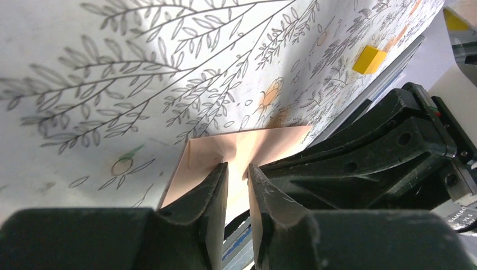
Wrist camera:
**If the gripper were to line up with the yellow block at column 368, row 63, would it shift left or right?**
right

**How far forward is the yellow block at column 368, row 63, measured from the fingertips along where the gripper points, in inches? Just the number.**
4.7

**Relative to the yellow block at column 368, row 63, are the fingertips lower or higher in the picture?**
lower

